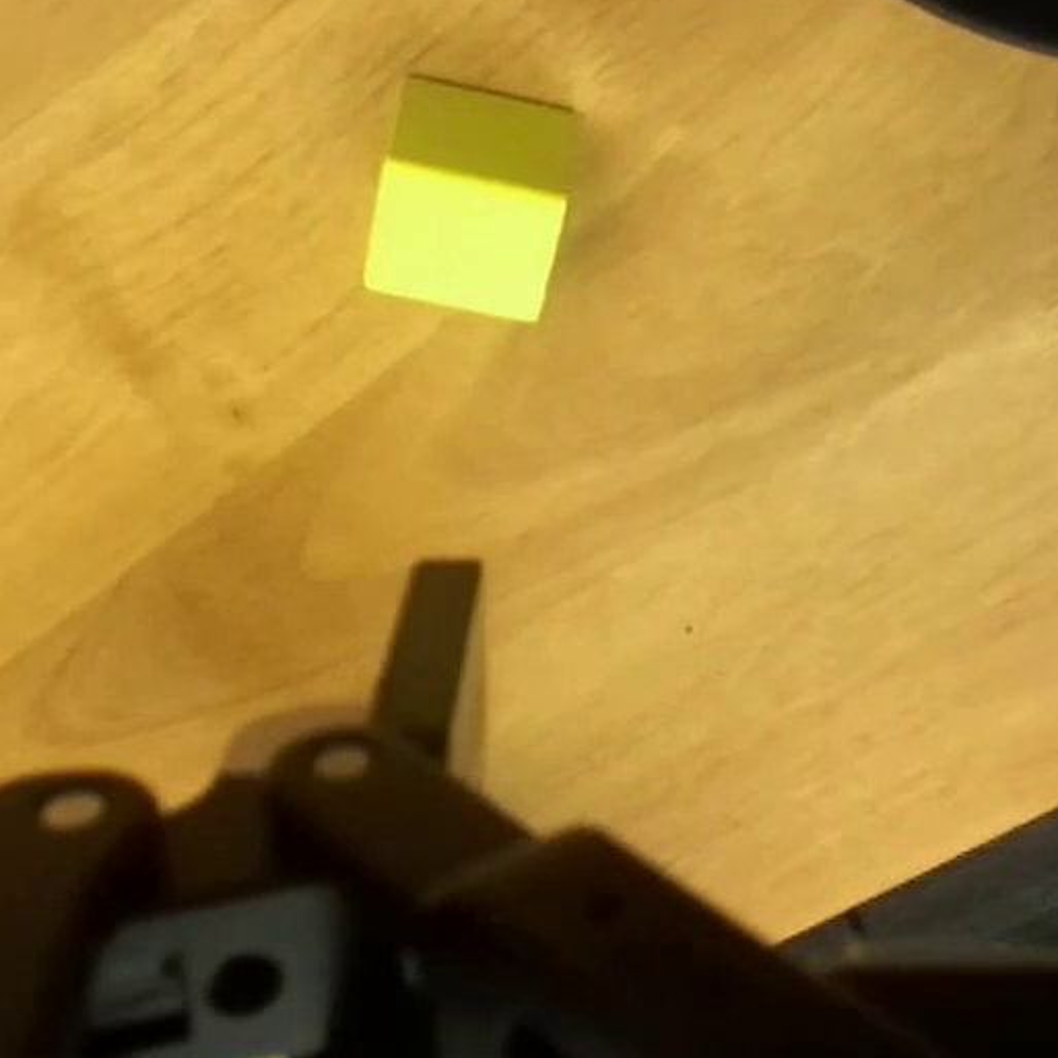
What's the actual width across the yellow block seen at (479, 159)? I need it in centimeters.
about 3.5 centimeters
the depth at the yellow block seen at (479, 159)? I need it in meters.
about 0.284 meters
